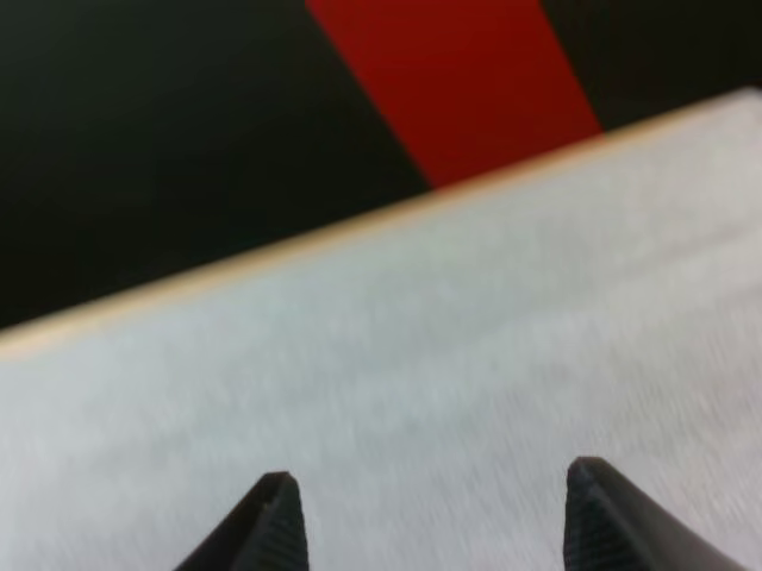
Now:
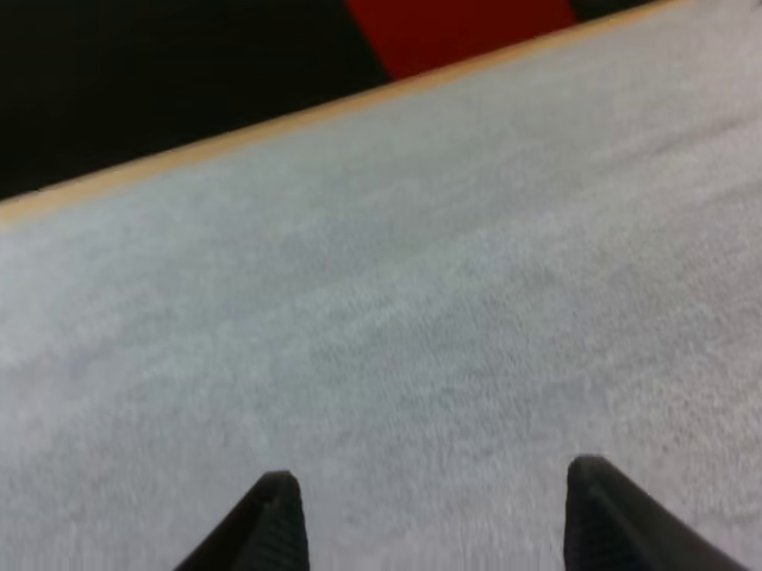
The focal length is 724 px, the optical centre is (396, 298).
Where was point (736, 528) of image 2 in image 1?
out of view
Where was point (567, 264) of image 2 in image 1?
[581, 361]
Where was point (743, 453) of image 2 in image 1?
[732, 531]
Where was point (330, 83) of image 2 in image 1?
[376, 193]
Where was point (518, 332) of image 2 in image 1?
[536, 422]
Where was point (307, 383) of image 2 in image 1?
[351, 466]
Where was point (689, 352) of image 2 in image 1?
[688, 441]
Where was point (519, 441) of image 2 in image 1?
[535, 519]
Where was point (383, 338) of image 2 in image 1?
[418, 427]
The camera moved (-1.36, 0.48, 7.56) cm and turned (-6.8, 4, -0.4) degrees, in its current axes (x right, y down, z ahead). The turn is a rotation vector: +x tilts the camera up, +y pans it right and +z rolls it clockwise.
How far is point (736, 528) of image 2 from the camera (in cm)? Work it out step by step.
Match in image 1: out of view, so can't triangulate
Estimated depth ≈ 34.3 cm
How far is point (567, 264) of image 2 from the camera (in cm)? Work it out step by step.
Match in image 1: (581, 361)
Lens distortion: small
Without the rotation = (581, 361) rotated by (6.8, -4, 0.4) degrees = (527, 276)
Parallax in x = 527 - 567 = -40 px
Pixels from centre = 527 - 396 = 131 px
Depth = (focal length · move right - pixels from centre · move ahead) / parallax = (724 · (-1.36) - 131 · 7.56) / (-40) = (-984.64 - 990.36) / (-40) = -1975 / (-40) = 49.4 cm
